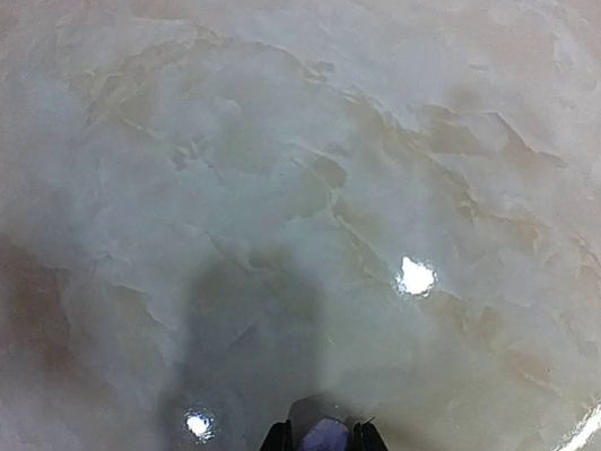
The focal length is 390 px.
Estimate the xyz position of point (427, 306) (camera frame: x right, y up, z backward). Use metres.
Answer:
(0.034, -0.022, -0.099)

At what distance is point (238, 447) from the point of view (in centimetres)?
9.5

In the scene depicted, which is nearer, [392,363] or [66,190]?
[392,363]

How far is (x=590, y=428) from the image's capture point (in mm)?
84

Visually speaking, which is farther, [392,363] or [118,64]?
[118,64]

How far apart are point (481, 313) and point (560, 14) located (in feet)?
0.408

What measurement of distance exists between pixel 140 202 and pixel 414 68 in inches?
3.79

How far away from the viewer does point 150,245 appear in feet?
0.361

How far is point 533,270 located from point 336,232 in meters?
0.059

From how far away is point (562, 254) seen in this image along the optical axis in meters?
0.097

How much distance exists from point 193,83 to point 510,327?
0.124m

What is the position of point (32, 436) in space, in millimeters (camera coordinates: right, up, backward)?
(-98, -74, -101)

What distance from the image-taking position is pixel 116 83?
0.408ft

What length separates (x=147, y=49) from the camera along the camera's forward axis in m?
0.126

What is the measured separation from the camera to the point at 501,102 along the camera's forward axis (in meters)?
0.109

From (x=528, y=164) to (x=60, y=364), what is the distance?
16.3 cm

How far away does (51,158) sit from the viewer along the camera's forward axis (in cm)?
12.1

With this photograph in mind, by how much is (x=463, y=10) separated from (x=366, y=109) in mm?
59

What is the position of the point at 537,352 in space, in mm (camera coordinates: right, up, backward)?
(68, -36, -92)

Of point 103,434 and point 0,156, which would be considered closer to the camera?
point 103,434

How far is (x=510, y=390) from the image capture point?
91 millimetres
